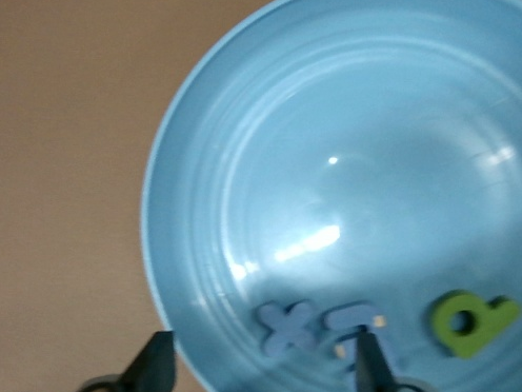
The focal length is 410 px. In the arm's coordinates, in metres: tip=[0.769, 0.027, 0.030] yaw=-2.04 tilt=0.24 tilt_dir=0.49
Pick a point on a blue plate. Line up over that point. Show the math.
Blue plate: at (392, 141)
Going straight down, the gripper lands at: (277, 347)
Offset right in the image ≈ 0.054 m
Offset up in the image ≈ 0.092 m
Image right, in the arm's axes = (cos(yaw), sin(yaw)) = (cos(-2.04), sin(-2.04)) = (-0.452, -0.892)
Image up, in the arm's axes = (-sin(yaw), cos(yaw)) = (0.892, -0.452)
Move = offset right * image right + offset up * image up = 0.054 * (-0.452, -0.892) + 0.092 * (0.892, -0.452) = (0.058, -0.090) m
Target = tip + move = (0.769, 0.027) + (0.058, -0.090) = (0.827, -0.063) m
Length of the move = sqrt(0.058^2 + (-0.090)^2) = 0.107 m
Lined up to begin with (within 0.02 m)? 0.107 >= 0.02, so no
